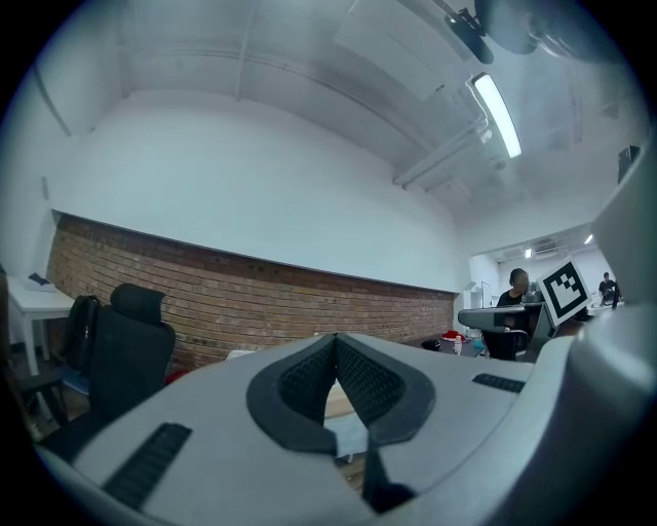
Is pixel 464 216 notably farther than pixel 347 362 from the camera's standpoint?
Yes

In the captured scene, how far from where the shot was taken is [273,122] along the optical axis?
1222mm

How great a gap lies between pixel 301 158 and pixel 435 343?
87.16 inches

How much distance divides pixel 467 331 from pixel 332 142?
372.1 cm

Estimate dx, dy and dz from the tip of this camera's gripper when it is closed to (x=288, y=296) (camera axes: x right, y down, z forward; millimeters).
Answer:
(-331, 230, 1067)

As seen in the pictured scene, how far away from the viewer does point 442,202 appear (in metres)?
2.65

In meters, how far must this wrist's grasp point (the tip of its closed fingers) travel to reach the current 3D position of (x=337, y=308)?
1.29

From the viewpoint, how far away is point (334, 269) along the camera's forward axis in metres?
1.25

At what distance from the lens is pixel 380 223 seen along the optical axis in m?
1.62

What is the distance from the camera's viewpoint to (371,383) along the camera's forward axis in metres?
0.07

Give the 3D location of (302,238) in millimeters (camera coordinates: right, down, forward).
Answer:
(-213, -164, 1169)

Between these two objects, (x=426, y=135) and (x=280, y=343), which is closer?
(x=280, y=343)

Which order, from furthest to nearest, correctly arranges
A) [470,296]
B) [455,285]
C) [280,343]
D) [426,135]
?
[470,296] > [455,285] > [426,135] > [280,343]

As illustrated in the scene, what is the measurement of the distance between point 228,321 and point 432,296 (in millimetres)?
2593

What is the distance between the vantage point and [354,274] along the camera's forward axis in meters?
1.33

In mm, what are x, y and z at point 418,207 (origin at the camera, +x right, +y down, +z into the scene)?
(1346, -816, 2120)

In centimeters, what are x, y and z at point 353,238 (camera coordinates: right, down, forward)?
(21.5, -19.7, 140.1)

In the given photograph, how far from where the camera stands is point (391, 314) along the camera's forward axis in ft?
5.38

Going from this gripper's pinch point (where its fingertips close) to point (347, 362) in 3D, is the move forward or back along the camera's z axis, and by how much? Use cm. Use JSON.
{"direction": "back", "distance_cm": 2.0}

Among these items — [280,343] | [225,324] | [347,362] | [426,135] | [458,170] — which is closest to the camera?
[347,362]

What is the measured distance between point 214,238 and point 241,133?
1030 mm

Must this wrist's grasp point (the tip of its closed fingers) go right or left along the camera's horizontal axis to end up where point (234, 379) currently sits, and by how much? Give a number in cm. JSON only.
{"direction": "left", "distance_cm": 5.0}

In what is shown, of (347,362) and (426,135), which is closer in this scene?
(347,362)

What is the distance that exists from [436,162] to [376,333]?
210.1 centimetres

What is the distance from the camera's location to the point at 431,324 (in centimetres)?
201.3

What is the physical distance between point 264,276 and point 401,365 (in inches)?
46.63

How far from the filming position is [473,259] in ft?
8.13
